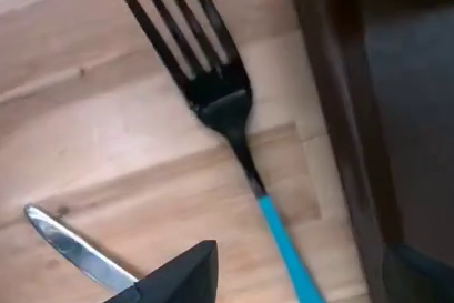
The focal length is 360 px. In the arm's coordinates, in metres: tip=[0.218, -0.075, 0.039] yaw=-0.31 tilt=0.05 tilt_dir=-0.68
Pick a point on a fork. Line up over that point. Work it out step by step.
Fork: pixel (248, 171)
Spot straight below the gripper: (291, 203)
Error right in the picture: about -0.018 m
Error up in the picture: about 0.015 m
Picture right, in the arm's axes = (cos(yaw), sin(yaw)) = (cos(-0.31), sin(-0.31)) = (0.952, -0.305)
Picture up, in the arm's axes = (-sin(yaw), cos(yaw)) = (0.305, 0.952)
Move = error right * picture right + error up * picture up = -0.018 * (0.952, -0.305) + 0.015 * (0.305, 0.952) = (-0.013, 0.020) m
Target = tip + move = (0.218, -0.075) + (-0.013, 0.020) = (0.205, -0.055) m
Length of the move = sqrt((-0.013)^2 + 0.020^2) = 0.024 m
Lined up before moving (within 0.02 m)? 0.024 >= 0.02, so no
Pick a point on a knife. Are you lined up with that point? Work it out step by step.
Knife: pixel (80, 252)
Spot straight below the gripper: (291, 203)
Error right in the picture: about -0.095 m
Error up in the picture: about -0.023 m
Picture right, in the arm's axes = (cos(yaw), sin(yaw)) = (cos(-0.31), sin(-0.31)) = (0.952, -0.305)
Picture up, in the arm's axes = (-sin(yaw), cos(yaw)) = (0.305, 0.952)
Move = error right * picture right + error up * picture up = -0.095 * (0.952, -0.305) + (-0.023) * (0.305, 0.952) = (-0.097, 0.007) m
Target = tip + move = (0.218, -0.075) + (-0.097, 0.007) = (0.121, -0.068) m
Length of the move = sqrt((-0.097)^2 + 0.007^2) = 0.097 m
Lined up (within 0.02 m)? 0.097 >= 0.02, so no
